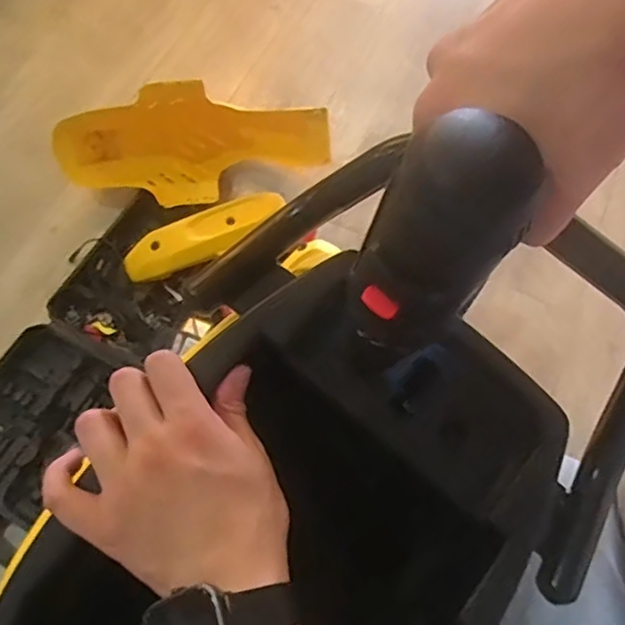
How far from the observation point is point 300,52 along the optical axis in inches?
54.82

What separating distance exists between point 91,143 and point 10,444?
55.1 centimetres

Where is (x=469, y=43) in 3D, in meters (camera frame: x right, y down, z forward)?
(0.059, -0.101, 0.234)

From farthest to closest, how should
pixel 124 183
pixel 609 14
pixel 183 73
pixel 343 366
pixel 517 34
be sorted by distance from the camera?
pixel 183 73 > pixel 124 183 > pixel 343 366 > pixel 517 34 > pixel 609 14

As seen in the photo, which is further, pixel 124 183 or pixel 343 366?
pixel 124 183

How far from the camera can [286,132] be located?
1.10m

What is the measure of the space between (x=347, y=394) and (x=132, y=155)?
3.162 feet

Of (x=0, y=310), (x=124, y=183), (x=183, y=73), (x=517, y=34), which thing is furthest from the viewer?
(x=183, y=73)

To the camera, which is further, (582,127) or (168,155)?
(168,155)

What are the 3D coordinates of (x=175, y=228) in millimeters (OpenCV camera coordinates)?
(-236, -144, 1067)

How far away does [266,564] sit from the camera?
309 millimetres

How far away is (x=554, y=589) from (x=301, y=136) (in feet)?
2.87

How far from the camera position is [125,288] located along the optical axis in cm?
108.3

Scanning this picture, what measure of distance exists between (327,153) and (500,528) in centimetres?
80.6

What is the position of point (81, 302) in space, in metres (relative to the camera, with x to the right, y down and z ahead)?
(-0.400, -0.018, 1.071)

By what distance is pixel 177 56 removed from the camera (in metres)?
1.37

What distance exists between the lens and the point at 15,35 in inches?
54.64

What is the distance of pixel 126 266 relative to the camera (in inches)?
42.49

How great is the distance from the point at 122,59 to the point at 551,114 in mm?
1353

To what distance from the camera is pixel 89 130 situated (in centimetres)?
113.4

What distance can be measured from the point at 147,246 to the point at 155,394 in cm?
78.1

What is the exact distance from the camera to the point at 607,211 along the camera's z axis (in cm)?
116.4
